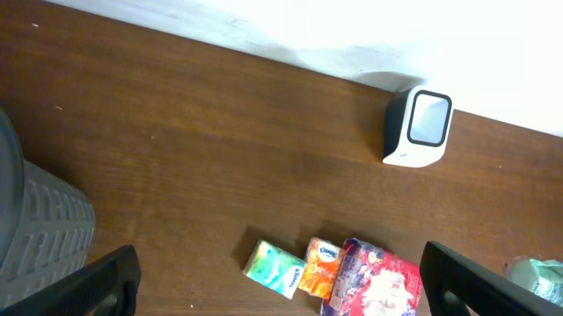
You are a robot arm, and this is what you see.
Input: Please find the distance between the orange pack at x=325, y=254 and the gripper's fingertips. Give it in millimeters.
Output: 353 millimetres
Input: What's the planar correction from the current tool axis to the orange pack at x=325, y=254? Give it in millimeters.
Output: Right by 64 millimetres, down by 243 millimetres
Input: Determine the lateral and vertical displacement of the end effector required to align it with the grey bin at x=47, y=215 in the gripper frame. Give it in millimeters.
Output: Left by 179 millimetres, down by 62 millimetres
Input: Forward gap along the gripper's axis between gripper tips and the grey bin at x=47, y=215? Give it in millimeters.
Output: 104 millimetres
